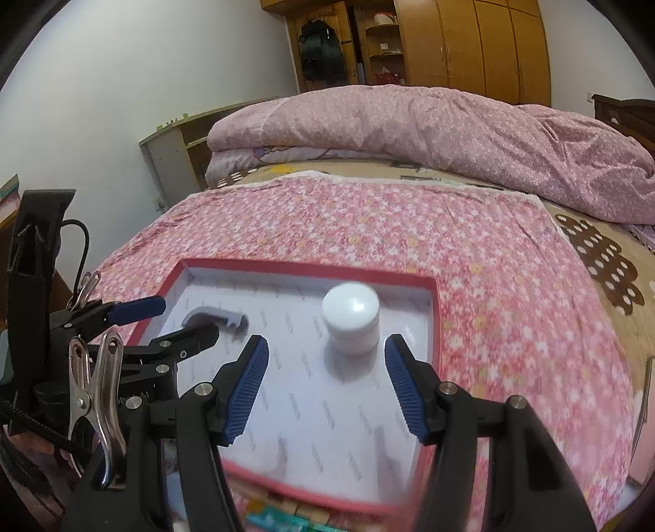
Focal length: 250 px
How far is the point at (533, 307) away from the point at (451, 95) in millimeters? Leave out the unit.
=> 656
How far is the point at (364, 289) away from the point at (511, 433) in millimeters? Leave out the unit.
=> 137
How far is the point at (491, 339) away from the point at (375, 76) in millimeters? Leave out the unit.
=> 3241
Less than 1000 mm between the lens and the point at (375, 76)? (Y/N)
=> N
Say the depth of the point at (364, 289). (Unit: millimeters) Leave out the unit.
=> 178
Give the depth of the point at (511, 433) relative to the camera. (Unit: millimeters) Leave out the unit.
=> 49
Of the point at (491, 339) and the point at (451, 95), which lies nearer to the camera?
=> point at (491, 339)
I'd like the distance from the camera to the point at (533, 307). (Unit: millimeters) Leave out the unit.
=> 185
